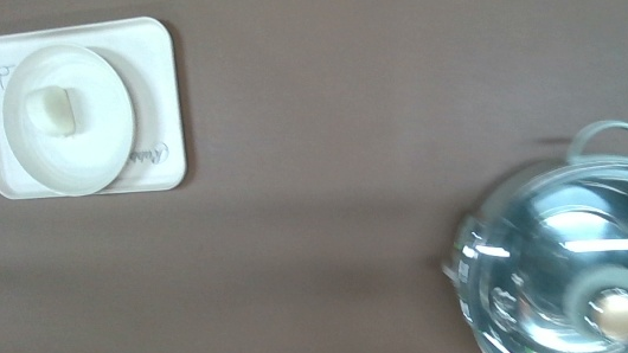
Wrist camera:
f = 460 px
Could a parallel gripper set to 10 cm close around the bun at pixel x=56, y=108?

yes

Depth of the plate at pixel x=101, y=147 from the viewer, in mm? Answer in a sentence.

The plate at pixel x=101, y=147 sits 615 mm from the camera.

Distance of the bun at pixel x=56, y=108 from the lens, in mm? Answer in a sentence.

The bun at pixel x=56, y=108 has a depth from the camera of 589 mm.

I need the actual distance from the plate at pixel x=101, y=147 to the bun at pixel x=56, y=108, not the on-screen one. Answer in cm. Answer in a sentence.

Between the plate at pixel x=101, y=147 and the bun at pixel x=56, y=108, the distance is 6.9 cm.

